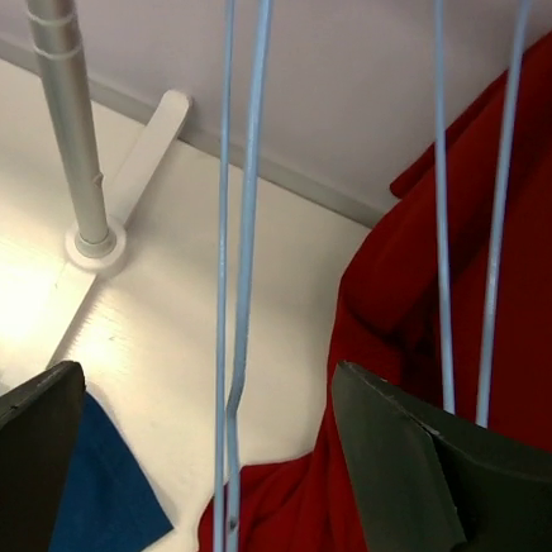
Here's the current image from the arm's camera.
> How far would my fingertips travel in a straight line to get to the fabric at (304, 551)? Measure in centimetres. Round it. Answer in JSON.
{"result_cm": 29}
